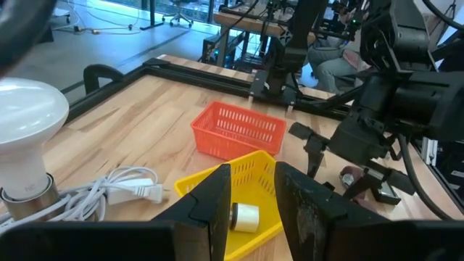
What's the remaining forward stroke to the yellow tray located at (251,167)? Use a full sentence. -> The approach-axis offset between the TCP and the yellow tray located at (251,167) is 230 mm.
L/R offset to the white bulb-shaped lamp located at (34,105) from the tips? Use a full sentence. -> The horizontal offset in the image from the tool tip to the white bulb-shaped lamp located at (34,105) is 171 mm to the left.
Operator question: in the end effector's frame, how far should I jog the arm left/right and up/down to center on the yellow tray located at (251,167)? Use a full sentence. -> The gripper should go 17 mm to the right and 120 mm down.
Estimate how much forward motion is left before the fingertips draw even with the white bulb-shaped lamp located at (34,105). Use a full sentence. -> Looking down the gripper's axis, the fingertips are behind the white bulb-shaped lamp located at (34,105) by 86 mm.
